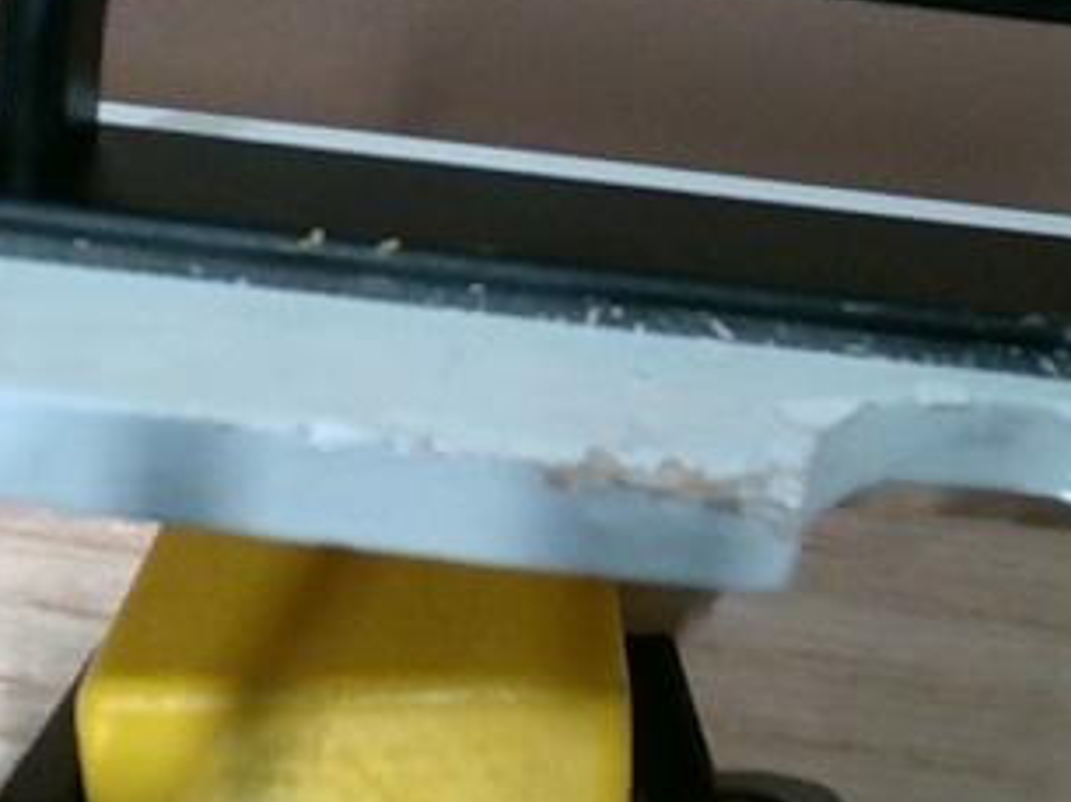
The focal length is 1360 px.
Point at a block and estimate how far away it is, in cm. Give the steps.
Pixel: (362, 775)
Opposite edges: (82, 786), (631, 786)
Size in the image = 631 - 82 = 549 px
True size ≈ 5.0 cm
Depth = focal length · true size / size in the image = 1360 · 5.0 / 549 = 12.4 cm
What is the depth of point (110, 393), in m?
0.089
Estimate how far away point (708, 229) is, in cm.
11.7
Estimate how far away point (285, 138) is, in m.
0.139
